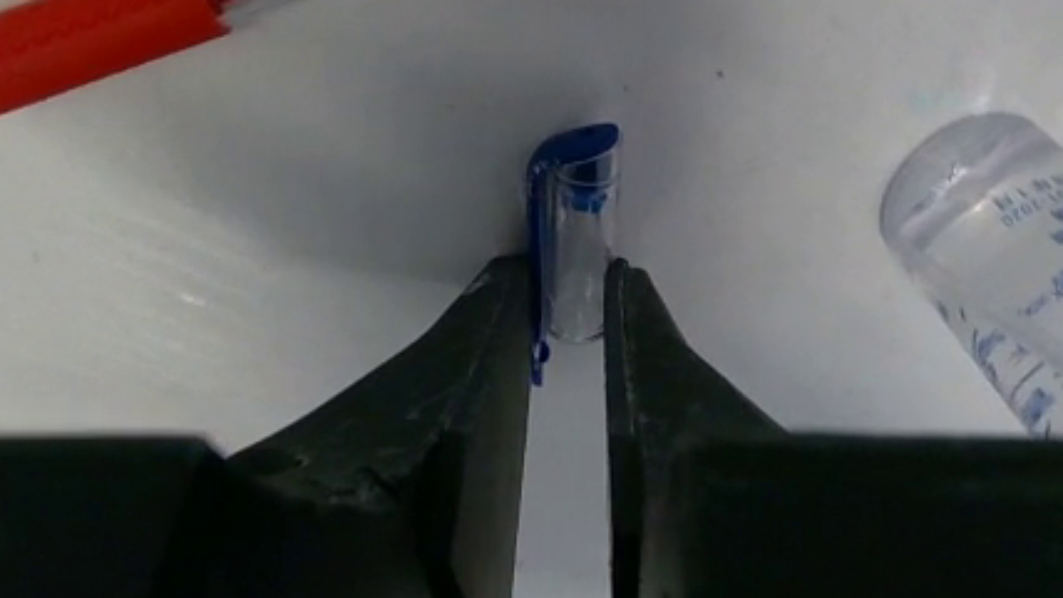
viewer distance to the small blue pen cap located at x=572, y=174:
0.136 m.
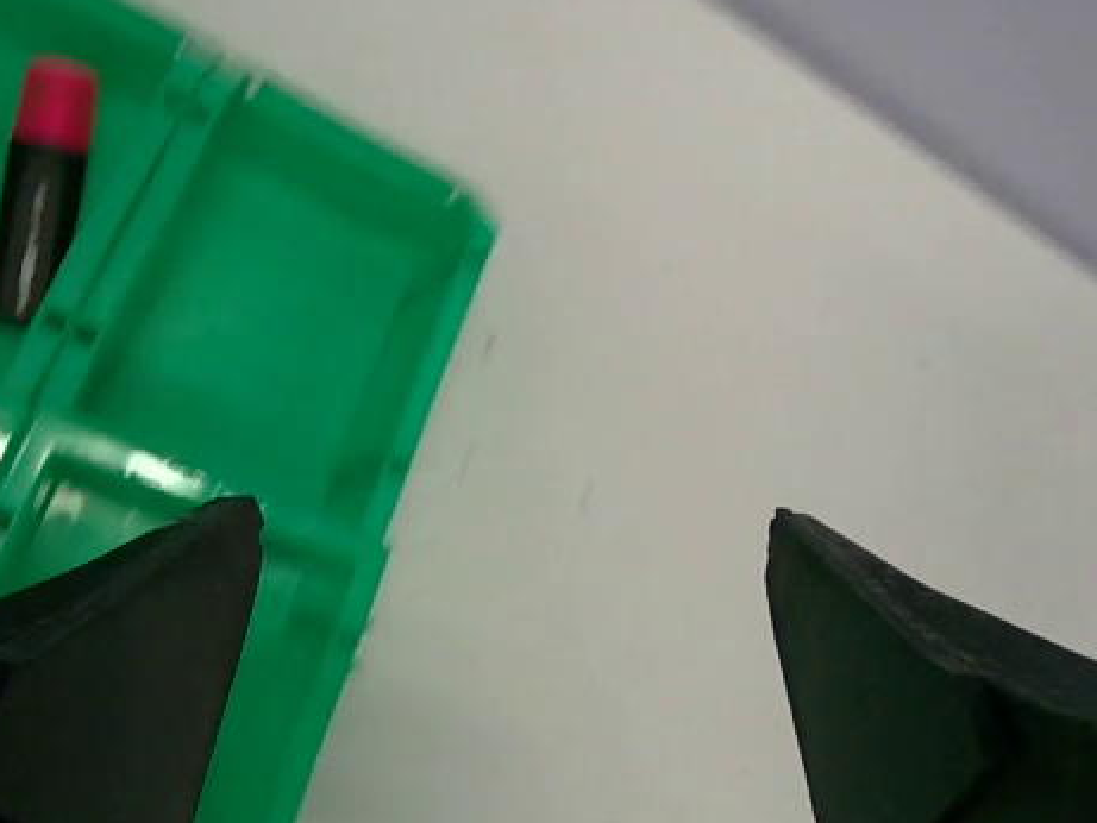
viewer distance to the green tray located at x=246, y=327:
0.395 m.
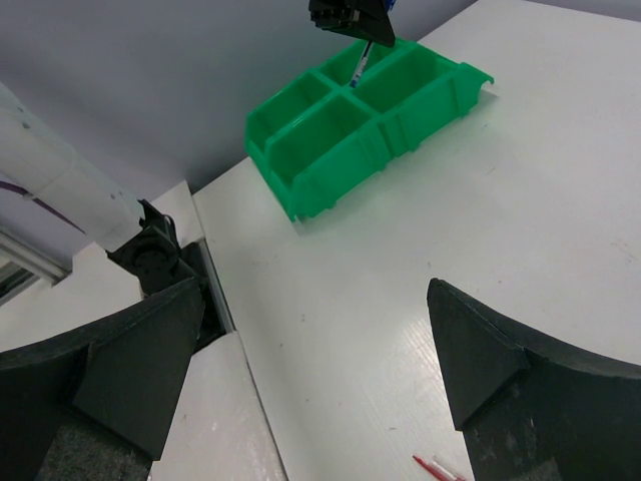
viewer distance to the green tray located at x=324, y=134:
0.611 m.
